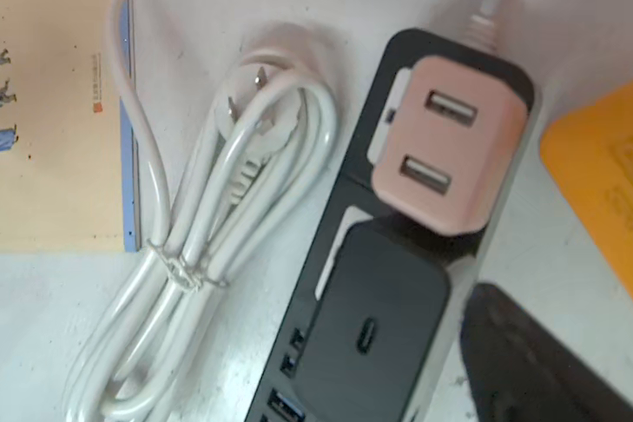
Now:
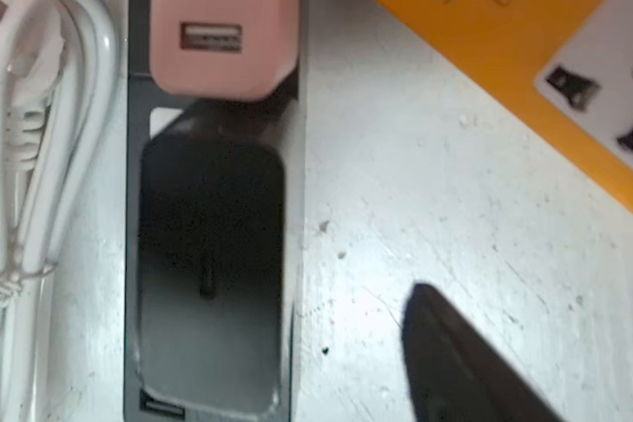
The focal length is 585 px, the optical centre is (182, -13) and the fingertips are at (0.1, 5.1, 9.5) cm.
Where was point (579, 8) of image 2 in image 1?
out of view
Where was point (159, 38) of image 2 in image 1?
[384, 158]
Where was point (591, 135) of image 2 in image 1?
out of view
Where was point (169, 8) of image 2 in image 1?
[400, 141]
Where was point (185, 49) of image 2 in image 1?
[401, 174]
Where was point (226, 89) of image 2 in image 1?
[423, 217]
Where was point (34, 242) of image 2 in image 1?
[220, 259]
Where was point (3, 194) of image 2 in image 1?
[213, 210]
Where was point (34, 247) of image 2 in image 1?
[219, 262]
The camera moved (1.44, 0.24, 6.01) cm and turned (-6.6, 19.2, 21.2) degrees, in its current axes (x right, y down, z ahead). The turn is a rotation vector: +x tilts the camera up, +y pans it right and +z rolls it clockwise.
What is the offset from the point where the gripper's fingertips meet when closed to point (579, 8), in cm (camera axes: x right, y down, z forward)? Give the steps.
Same point in image 1: out of view, so can't triangulate
Estimated depth ≈ 13.8 cm
Right of the camera = (x - centre x) * depth / focal length = (579 - 182) * 13.8 / 585 = 9.4 cm
Down from the camera = (y - centre y) * depth / focal length = (8 - (-13)) * 13.8 / 585 = 0.5 cm
Offset = (right, down, depth) - fingertips = (9.4, 0.5, 13.8) - (0.1, 5.1, 9.5) = (9.3, -4.6, 4.3) cm
Is that point where the fingertips would close? no
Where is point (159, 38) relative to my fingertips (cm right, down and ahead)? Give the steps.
Same point in image 1: (384, 158)
Lens distortion: small
Without the rotation = (384, 158) rotated by (6.6, -19.2, -21.2) degrees = (214, 37)
Disparity in x = 214 - 159 = 55 px
Pixels from centre = 214 - 182 = 32 px
Depth = (focal length * move right - pixels from centre * move ahead) / disparity = (585 * 1.44 - 32 * 6.01) / 55 = (842.4 - 192.32) / 55 = 650.08 / 55 = 11.8 cm
Right of the camera = (x - centre x) * depth / focal length = (159 - 182) * 11.8 / 585 = -0.5 cm
Down from the camera = (y - centre y) * depth / focal length = (38 - (-13)) * 11.8 / 585 = 1.0 cm
Offset = (right, down, depth) - fingertips = (-0.5, 1.0, 11.8) - (0.1, 5.1, 9.5) = (-0.6, -4.1, 2.3) cm
Is that point where the fingertips would close? no
